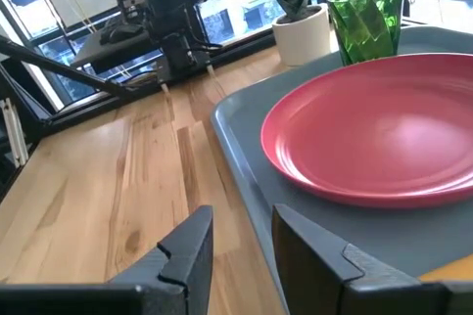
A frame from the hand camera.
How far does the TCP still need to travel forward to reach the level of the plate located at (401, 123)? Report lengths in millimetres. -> 230 mm
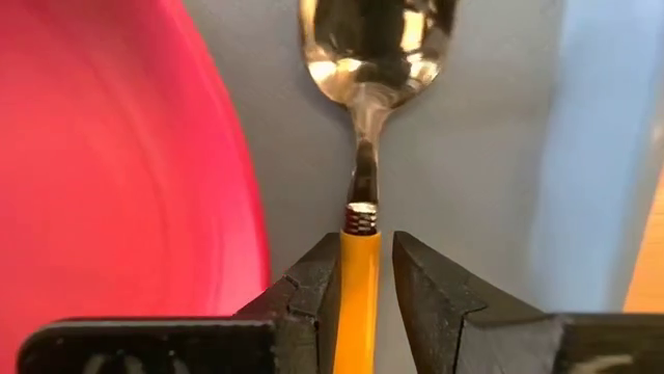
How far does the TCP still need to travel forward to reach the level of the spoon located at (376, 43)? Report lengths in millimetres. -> 8 mm
